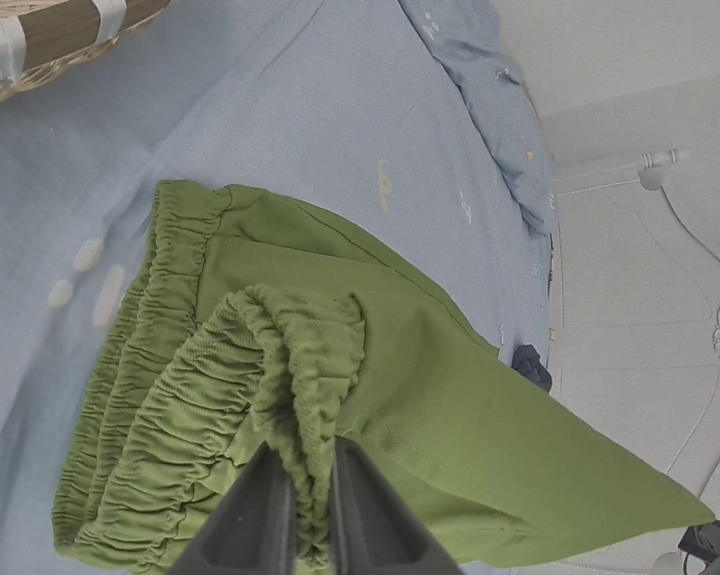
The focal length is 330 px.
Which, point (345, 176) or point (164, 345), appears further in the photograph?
point (345, 176)

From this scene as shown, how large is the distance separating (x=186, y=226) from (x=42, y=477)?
12.3 centimetres

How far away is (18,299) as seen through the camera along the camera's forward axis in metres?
0.083

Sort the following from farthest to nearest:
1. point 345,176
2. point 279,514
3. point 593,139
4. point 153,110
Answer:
point 593,139
point 345,176
point 153,110
point 279,514

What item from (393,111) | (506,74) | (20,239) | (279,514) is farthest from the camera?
(506,74)

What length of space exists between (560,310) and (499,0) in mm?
1239

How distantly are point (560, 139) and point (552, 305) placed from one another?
89.6 cm

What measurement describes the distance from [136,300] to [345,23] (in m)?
0.310

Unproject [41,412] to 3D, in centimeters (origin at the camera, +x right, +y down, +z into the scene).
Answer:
(-11.8, 5.1, 8.7)

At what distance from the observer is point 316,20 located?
9.14 inches

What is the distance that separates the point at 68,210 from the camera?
0.323 ft

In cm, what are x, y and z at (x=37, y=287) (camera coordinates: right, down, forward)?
(-11.9, 0.2, 8.9)

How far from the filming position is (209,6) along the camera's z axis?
0.151m

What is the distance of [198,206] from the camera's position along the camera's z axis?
5.28 inches

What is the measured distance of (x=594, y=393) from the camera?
0.847 m

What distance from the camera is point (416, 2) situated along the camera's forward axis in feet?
1.261

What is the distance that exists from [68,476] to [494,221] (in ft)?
2.016

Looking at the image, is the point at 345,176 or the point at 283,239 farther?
the point at 345,176

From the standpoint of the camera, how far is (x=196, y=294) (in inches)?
5.10

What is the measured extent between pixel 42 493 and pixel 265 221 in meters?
0.163

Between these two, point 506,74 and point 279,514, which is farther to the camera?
point 506,74

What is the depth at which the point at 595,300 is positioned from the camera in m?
0.964

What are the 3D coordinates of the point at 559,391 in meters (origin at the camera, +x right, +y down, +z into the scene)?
(0.600, 0.312, 0.915)
